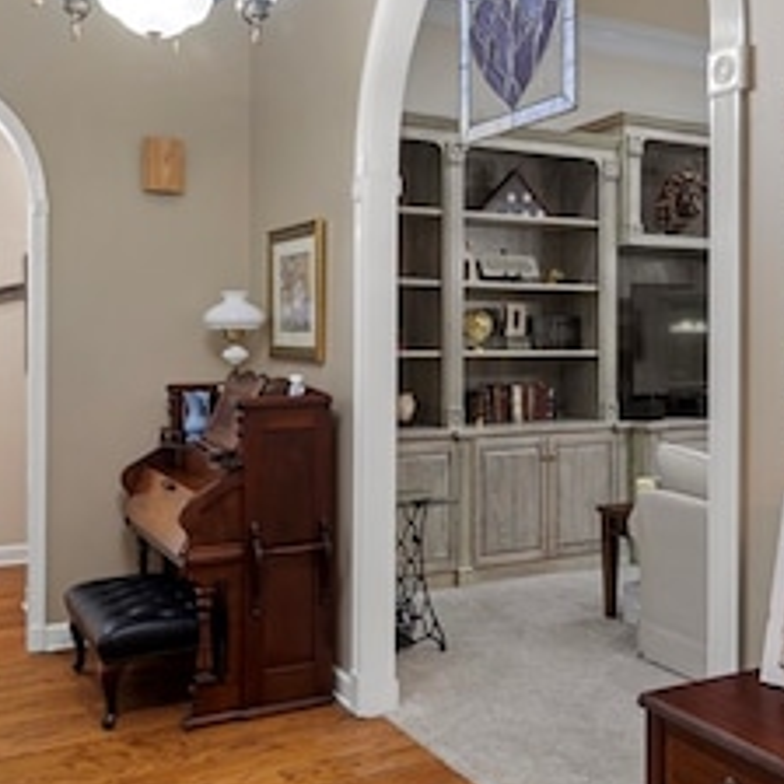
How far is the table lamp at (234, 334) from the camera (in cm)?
480.9
